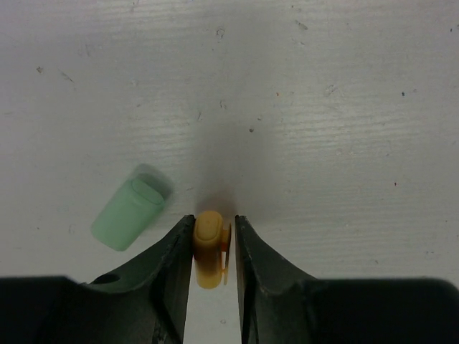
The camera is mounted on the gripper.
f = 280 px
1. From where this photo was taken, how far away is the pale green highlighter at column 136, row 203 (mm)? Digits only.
139
